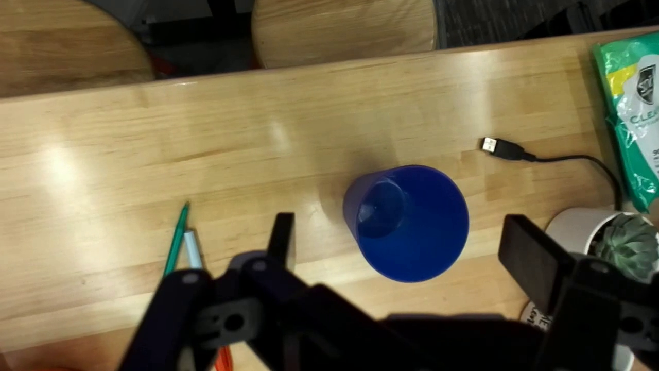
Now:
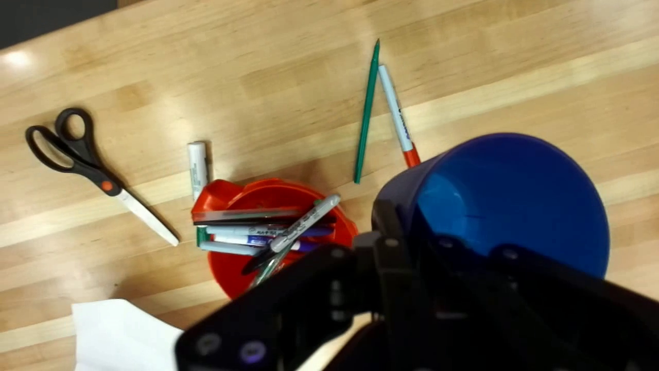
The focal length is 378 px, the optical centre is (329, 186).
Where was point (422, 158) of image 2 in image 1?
hidden
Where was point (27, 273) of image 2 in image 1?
out of view
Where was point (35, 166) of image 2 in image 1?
out of view
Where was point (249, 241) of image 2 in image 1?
out of view
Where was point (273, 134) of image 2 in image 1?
[35, 299]
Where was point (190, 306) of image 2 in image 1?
out of view
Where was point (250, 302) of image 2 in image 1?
on the gripper
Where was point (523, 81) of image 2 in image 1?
[345, 264]
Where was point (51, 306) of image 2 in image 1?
out of view
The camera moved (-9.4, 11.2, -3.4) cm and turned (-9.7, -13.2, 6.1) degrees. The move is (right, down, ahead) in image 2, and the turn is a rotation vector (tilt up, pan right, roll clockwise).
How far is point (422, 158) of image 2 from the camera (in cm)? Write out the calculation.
In image 1: hidden, so can't triangulate
Estimated depth ≈ 40.1 cm
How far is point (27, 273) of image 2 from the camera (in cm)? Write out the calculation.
In image 1: out of view, so can't triangulate
Estimated depth ≈ 46.1 cm
